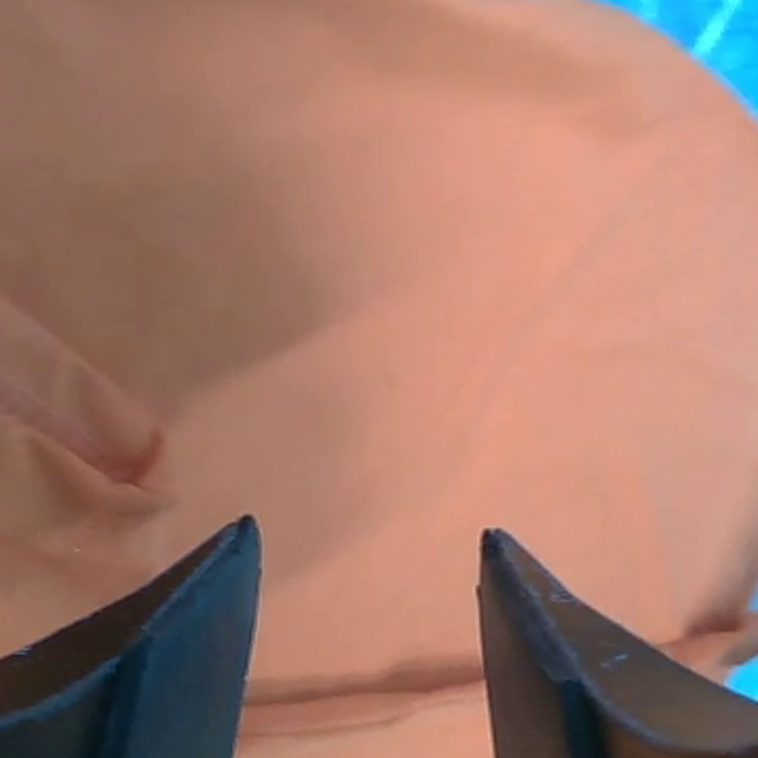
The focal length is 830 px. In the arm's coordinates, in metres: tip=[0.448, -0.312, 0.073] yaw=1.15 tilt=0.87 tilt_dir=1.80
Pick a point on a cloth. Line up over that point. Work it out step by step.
Cloth: at (364, 241)
Where the gripper would land: (210, 453)
Error right in the image ~ 0.043 m
Error up in the image ~ 0.042 m
Image right, in the arm's axes = (cos(yaw), sin(yaw)) = (cos(1.15), sin(1.15)) = (0.408, 0.913)
Image up, in the arm's axes = (-sin(yaw), cos(yaw)) = (-0.913, 0.408)
Move = error right * image right + error up * image up = 0.043 * (0.408, 0.913) + 0.042 * (-0.913, 0.408) = (-0.021, 0.056) m
Target = tip + move = (0.448, -0.312) + (-0.021, 0.056) = (0.427, -0.256) m
Length of the move = sqrt((-0.021)**2 + 0.056**2) = 0.060 m
Lined up before moving (within 0.02 m)? 0.060 >= 0.02, so no
